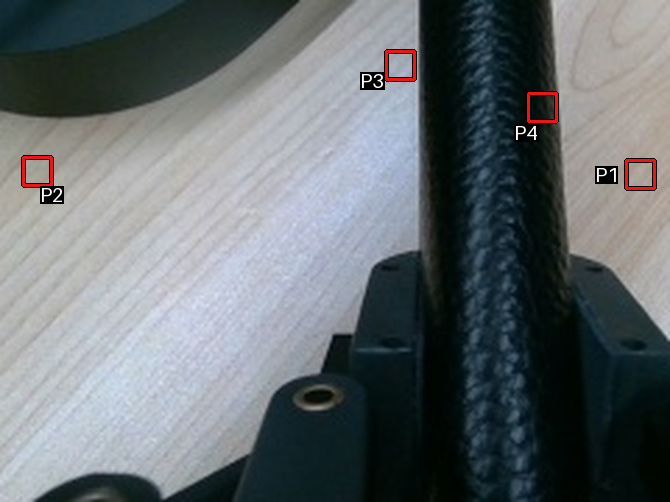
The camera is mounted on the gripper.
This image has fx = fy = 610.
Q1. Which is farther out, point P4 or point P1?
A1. point P1

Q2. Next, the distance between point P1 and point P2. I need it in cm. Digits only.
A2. 18.4

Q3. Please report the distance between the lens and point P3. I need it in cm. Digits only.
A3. 19.6

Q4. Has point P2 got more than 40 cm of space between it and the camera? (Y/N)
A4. N

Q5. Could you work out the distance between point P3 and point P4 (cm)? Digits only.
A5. 11.1

